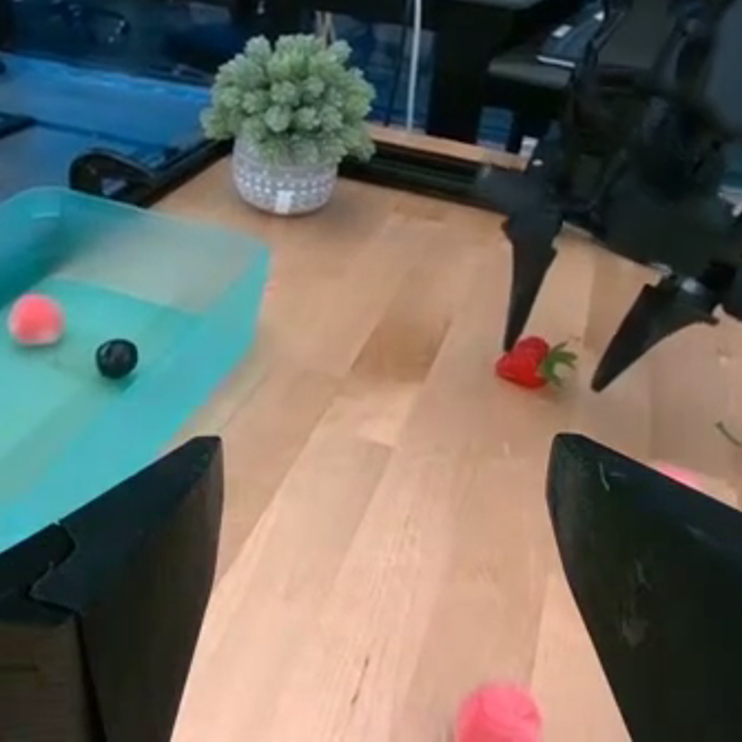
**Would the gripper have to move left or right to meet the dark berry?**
left

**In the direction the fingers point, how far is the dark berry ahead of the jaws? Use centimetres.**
30.4 cm

